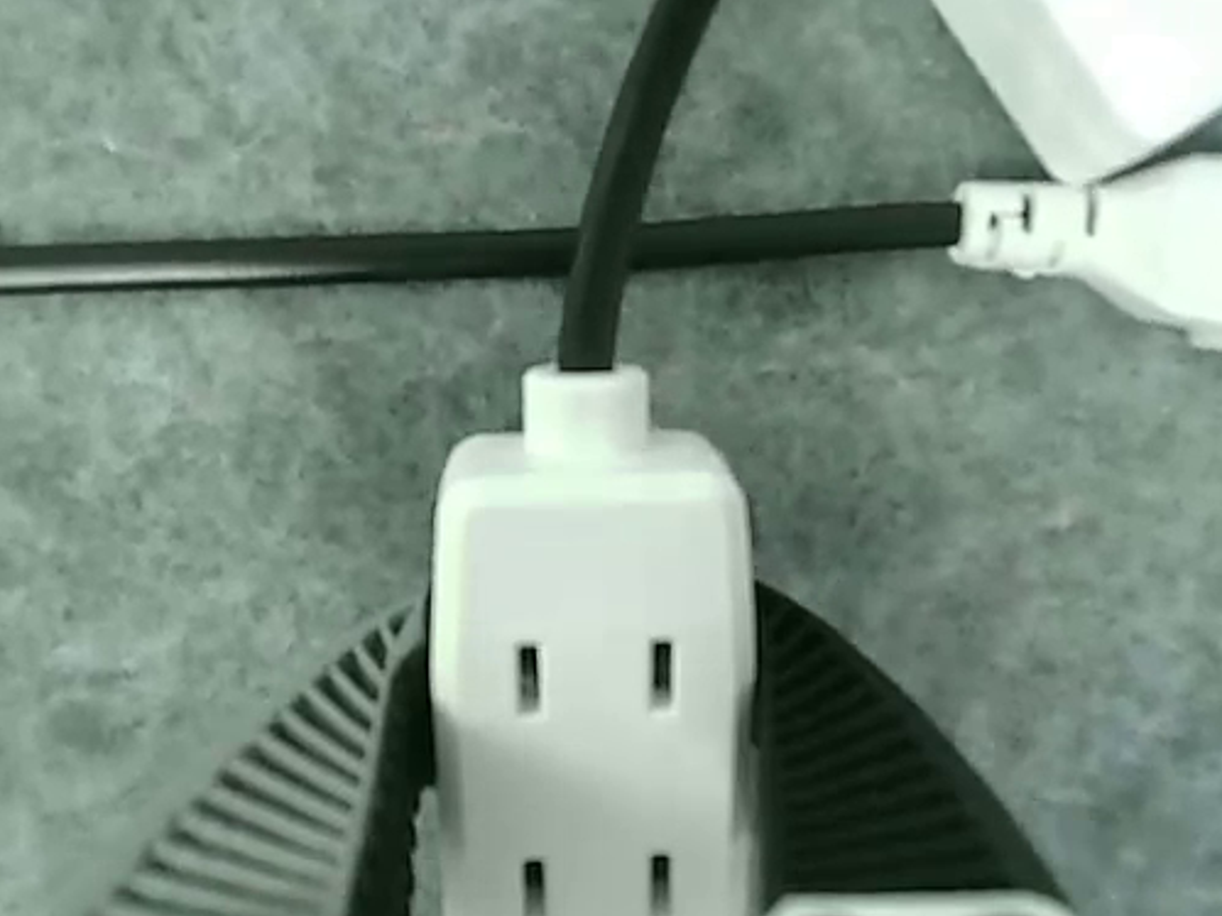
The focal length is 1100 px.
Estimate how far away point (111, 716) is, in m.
0.13
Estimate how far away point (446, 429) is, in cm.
12.8
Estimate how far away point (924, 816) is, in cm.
8.7
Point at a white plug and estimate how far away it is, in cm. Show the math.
Pixel: (593, 581)
Edges: (429, 664), (753, 664)
Size in the image = 753 - 429 = 324 px
Physical size ≈ 3.0 cm
Depth = focal length · physical size / size in the image = 1100 · 3.0 / 324 = 10.2 cm
